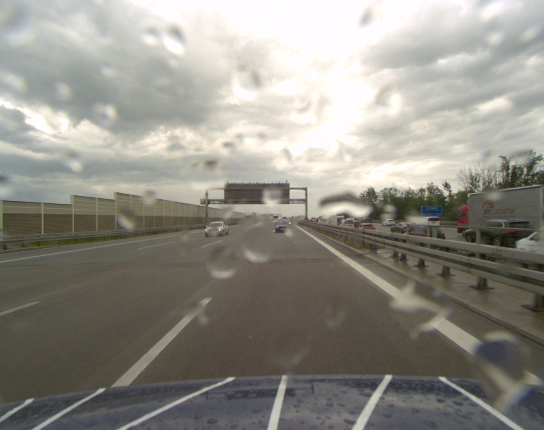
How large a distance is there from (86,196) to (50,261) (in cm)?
2272

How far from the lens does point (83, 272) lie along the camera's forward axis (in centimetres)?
1087

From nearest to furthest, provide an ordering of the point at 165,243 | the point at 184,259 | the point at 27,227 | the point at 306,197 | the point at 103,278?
1. the point at 103,278
2. the point at 184,259
3. the point at 165,243
4. the point at 27,227
5. the point at 306,197

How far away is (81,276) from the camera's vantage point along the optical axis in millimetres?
10088

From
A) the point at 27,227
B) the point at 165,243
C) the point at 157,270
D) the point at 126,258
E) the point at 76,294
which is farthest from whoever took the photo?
the point at 27,227

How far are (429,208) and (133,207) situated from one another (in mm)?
57758

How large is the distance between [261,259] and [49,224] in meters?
26.3

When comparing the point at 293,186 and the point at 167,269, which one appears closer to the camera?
the point at 167,269

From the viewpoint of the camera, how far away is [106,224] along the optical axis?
3828 centimetres

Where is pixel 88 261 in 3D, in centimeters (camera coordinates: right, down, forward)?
(-820, 211, 1409)

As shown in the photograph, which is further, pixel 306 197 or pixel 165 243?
pixel 306 197

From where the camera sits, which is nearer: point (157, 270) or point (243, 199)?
point (157, 270)

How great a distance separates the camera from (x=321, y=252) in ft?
46.0

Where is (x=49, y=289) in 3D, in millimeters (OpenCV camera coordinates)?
(-5836, 1957, 8279)

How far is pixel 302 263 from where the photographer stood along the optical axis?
10766 millimetres

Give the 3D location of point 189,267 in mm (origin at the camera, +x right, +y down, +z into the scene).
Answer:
(-3004, 1918, 11339)

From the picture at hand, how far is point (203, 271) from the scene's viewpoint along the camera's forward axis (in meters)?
10.2

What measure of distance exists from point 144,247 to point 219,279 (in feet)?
45.7

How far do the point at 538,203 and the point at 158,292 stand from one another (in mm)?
24381

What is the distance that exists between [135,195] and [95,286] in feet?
134

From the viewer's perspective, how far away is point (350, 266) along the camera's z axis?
32.2 ft

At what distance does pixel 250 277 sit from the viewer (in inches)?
345

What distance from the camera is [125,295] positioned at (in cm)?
730
